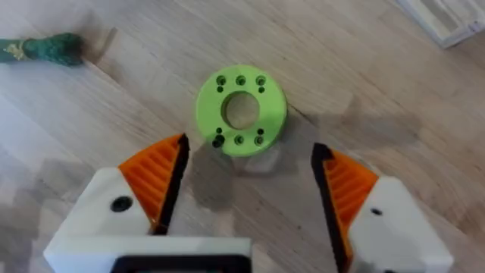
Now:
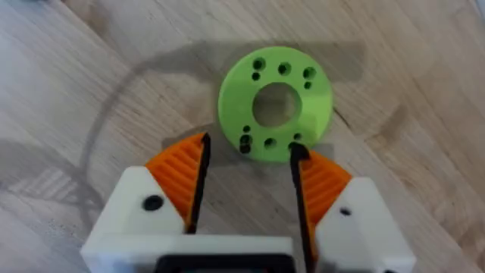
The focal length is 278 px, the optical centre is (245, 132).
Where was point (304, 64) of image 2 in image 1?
[255, 74]
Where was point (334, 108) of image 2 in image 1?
[293, 107]
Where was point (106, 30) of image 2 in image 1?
[121, 77]
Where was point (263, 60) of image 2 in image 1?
[223, 76]
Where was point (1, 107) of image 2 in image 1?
[59, 138]
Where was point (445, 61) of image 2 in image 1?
[386, 54]
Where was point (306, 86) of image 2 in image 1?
[260, 91]
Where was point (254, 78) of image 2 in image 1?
[219, 91]
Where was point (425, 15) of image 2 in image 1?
[356, 22]
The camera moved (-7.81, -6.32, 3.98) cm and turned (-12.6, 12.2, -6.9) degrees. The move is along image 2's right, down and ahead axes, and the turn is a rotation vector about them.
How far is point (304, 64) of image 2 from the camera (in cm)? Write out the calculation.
Match in image 1: (255, 74)
Lens distortion: small
Without the rotation = (255, 74) rotated by (12.6, -12.2, 6.9) degrees = (205, 3)
Disparity in x = 205 − 304 = -99 px
Pixels from centre = 205 − 245 = -40 px
Depth = (focal length × move right − pixels from centre × move ahead) ÷ disparity = (278 × (-7.81) − (-40) × 3.98) ÷ (-99) = (-2171.18 − (-159.2)) ÷ (-99) = -2011.98 ÷ (-99) = 20.3 cm
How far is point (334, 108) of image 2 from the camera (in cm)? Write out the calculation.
Match in image 1: (293, 107)
Lens distortion: small
Without the rotation = (293, 107) rotated by (12.6, -12.2, 6.9) degrees = (241, 47)
Disparity in x = 241 − 334 = -93 px
Pixels from centre = 241 − 245 = -4 px
Depth = (focal length × move right − pixels from centre × move ahead) ÷ disparity = (278 × (-7.81) − (-4) × 3.98) ÷ (-93) = (-2171.18 − (-15.92)) ÷ (-93) = -2155.26 ÷ (-93) = 23.2 cm
